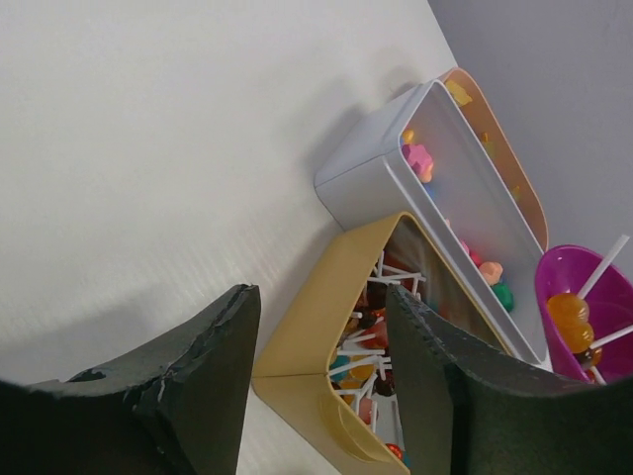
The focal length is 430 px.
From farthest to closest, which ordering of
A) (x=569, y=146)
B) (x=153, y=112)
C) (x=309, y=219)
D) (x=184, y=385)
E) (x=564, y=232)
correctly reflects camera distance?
(x=564, y=232), (x=569, y=146), (x=309, y=219), (x=153, y=112), (x=184, y=385)

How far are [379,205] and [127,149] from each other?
13.1 centimetres

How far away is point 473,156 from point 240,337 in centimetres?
24.4

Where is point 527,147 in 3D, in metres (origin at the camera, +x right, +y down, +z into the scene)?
(0.275, -0.116, 0.552)

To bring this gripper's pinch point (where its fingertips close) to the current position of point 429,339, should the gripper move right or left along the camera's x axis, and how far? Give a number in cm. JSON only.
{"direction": "right", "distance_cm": 2.3}

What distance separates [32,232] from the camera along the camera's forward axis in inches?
5.91

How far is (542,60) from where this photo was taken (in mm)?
502

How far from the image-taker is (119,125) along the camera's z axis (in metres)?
0.183

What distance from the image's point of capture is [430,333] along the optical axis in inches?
3.73

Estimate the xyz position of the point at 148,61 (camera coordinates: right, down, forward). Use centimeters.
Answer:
(-7.8, -8.2, 20.1)

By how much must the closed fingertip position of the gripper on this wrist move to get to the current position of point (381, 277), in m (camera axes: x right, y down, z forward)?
(0.036, 0.003, 0.098)

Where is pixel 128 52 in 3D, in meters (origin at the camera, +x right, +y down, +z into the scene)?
(-0.085, -0.083, 0.194)

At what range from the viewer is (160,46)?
8.18 inches

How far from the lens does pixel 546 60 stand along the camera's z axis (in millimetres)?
500

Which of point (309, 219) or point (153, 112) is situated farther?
point (309, 219)

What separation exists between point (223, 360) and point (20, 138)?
12.0 centimetres

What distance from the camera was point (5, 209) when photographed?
0.146m

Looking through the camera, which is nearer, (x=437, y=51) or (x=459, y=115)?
(x=459, y=115)

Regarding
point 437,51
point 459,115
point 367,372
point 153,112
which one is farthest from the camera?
point 437,51

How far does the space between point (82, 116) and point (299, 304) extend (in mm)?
126

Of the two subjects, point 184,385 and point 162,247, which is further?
point 162,247

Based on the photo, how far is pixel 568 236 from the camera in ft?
1.882

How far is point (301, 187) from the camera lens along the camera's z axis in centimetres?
25.0

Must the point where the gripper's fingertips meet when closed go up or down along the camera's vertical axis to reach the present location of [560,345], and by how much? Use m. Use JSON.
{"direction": "down", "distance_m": 0.023}

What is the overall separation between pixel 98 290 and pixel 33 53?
0.095 meters

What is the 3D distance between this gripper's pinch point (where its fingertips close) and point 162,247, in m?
0.076
